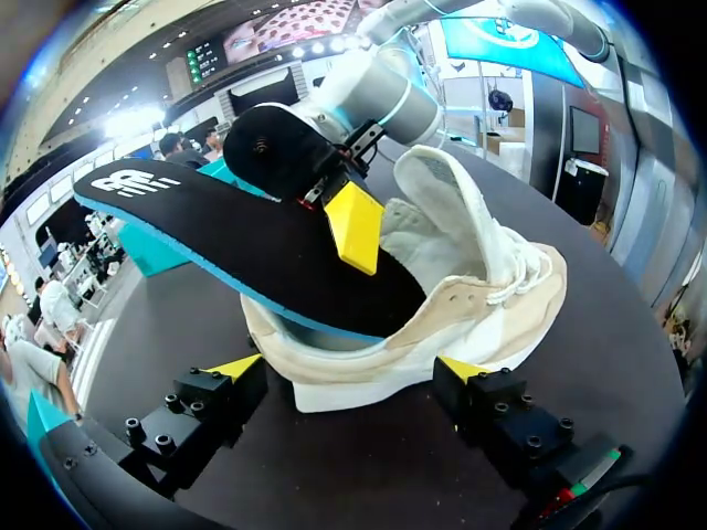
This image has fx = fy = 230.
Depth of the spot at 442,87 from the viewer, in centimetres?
327.6
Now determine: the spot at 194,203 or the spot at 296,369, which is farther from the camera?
spot at 296,369
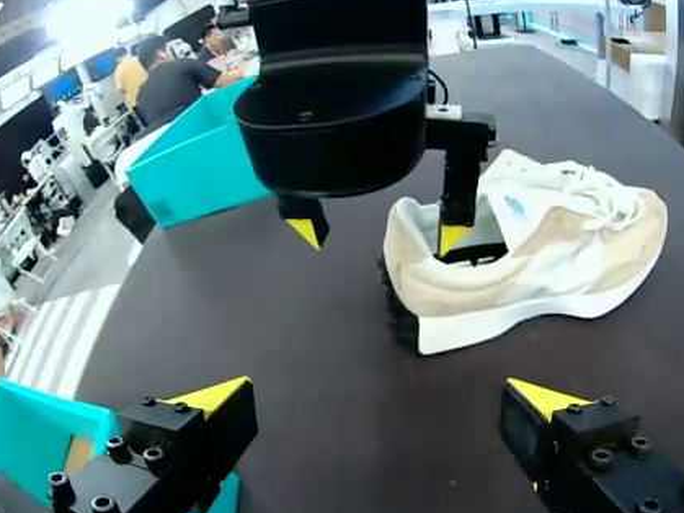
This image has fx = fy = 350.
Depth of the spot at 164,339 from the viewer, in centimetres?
39.3
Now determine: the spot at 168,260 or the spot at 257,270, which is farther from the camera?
spot at 168,260
